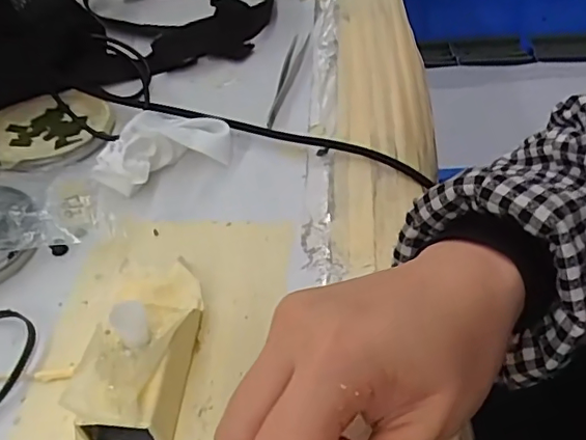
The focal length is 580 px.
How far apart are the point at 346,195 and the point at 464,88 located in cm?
41.3

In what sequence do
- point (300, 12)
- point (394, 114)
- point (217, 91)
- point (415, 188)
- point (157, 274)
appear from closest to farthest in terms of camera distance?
point (157, 274) < point (415, 188) < point (394, 114) < point (217, 91) < point (300, 12)

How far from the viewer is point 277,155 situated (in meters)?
0.386

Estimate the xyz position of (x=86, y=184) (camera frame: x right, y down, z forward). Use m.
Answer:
(-0.124, -0.021, 0.366)

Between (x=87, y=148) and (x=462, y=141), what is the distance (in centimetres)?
43.8

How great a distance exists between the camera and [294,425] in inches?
6.75

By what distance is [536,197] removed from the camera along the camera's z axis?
0.738 feet

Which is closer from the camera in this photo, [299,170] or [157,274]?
[157,274]

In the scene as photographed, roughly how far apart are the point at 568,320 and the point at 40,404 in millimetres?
232

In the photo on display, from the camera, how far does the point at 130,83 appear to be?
0.451 m

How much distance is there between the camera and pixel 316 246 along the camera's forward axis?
0.327 m

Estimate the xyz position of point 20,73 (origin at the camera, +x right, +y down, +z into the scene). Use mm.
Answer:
(-178, -96, 405)

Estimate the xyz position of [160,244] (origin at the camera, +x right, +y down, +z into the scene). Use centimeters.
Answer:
(-7.4, 1.4, 33.5)

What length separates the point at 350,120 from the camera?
39.6 centimetres

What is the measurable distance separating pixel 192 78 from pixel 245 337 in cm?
24.0

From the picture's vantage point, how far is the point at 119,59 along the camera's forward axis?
0.454 m

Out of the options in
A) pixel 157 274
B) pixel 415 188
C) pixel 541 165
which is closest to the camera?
pixel 157 274

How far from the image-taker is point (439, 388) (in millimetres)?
185

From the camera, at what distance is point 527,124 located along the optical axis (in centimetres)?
69.1

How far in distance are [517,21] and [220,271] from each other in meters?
0.664

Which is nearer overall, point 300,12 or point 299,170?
point 299,170

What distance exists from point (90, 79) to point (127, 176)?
12.5 cm

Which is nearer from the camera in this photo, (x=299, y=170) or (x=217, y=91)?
(x=299, y=170)
